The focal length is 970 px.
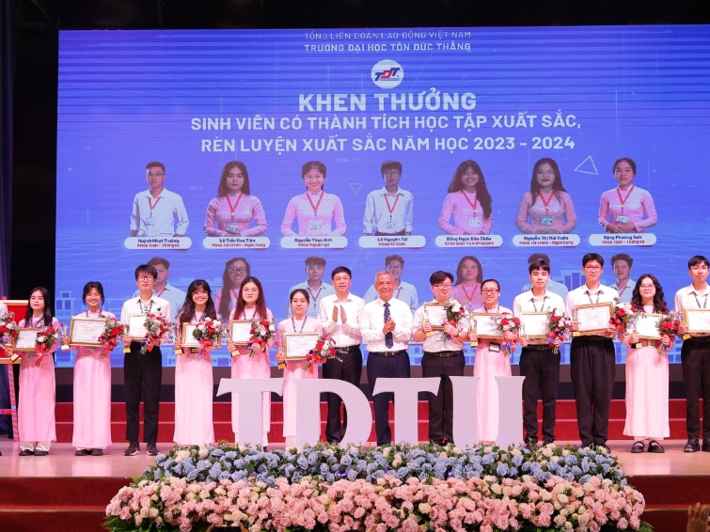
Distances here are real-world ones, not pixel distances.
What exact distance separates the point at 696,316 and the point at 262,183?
15.2 ft

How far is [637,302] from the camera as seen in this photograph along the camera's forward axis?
26.7 feet

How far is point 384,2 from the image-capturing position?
34.6ft

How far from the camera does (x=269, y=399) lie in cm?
832

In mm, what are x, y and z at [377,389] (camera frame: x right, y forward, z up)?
(149, 6402, -815)

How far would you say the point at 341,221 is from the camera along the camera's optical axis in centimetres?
1021

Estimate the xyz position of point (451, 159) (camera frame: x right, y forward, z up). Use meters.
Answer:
(1.02, 10.21, 1.13)

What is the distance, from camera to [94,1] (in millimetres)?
10563

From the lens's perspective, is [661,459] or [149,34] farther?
[149,34]

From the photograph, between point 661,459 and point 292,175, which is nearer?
point 661,459

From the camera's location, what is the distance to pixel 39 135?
10.5 metres

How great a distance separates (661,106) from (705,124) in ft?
1.67

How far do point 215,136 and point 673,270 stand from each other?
197 inches

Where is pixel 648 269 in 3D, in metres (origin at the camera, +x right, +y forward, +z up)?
(3.05, 10.02, -0.03)

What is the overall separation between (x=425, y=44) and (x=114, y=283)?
415 centimetres

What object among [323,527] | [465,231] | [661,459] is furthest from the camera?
[465,231]

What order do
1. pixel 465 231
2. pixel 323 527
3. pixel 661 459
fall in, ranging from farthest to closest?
pixel 465 231, pixel 661 459, pixel 323 527

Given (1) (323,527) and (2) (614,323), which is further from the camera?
(2) (614,323)

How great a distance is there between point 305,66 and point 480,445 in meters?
5.62

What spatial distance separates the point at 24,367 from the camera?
8.33 m

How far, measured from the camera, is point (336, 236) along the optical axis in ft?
33.4

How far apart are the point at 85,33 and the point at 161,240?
2418 millimetres

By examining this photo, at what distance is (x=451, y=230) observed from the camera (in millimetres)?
10145
